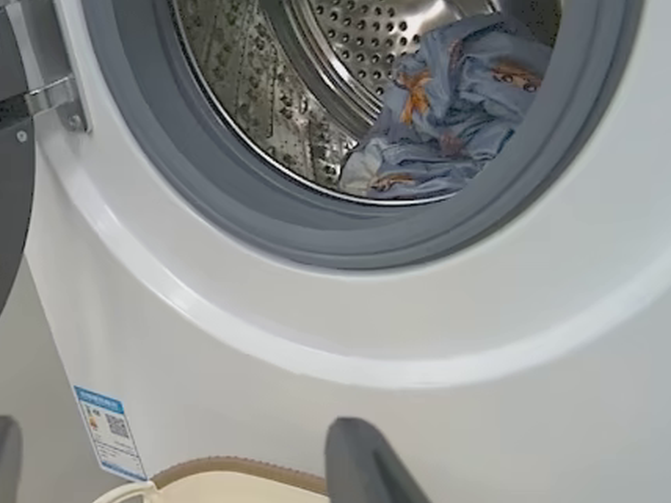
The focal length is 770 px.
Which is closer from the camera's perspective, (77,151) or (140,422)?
(77,151)

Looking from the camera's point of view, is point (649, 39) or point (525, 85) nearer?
point (649, 39)

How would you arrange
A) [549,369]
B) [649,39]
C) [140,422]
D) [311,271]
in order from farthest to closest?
[140,422]
[311,271]
[549,369]
[649,39]

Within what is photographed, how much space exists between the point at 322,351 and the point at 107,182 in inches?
7.80

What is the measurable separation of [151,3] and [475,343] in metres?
0.299

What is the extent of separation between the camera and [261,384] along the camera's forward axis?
552mm

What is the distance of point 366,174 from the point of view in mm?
611

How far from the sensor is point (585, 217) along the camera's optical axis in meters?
0.411

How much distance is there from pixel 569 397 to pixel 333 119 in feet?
1.080

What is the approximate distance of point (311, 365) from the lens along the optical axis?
1.729ft

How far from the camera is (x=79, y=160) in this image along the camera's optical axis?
0.551m

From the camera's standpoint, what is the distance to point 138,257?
1.836ft

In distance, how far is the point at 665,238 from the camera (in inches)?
15.47

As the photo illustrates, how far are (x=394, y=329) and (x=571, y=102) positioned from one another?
0.567ft

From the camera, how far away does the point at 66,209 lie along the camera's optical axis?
559 millimetres

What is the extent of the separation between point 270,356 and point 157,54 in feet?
0.726

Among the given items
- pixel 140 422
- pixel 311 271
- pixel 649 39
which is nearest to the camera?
pixel 649 39

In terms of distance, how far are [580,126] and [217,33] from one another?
13.93 inches

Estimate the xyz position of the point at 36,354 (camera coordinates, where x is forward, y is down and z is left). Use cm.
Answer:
(98.0, 14.0, 39.9)

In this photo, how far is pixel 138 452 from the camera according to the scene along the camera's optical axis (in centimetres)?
68.2

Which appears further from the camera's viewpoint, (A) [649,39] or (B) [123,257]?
(B) [123,257]

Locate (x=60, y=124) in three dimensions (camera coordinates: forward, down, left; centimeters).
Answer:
(53.8, -9.3, 19.7)

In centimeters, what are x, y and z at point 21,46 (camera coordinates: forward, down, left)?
(48.6, -13.7, 20.4)
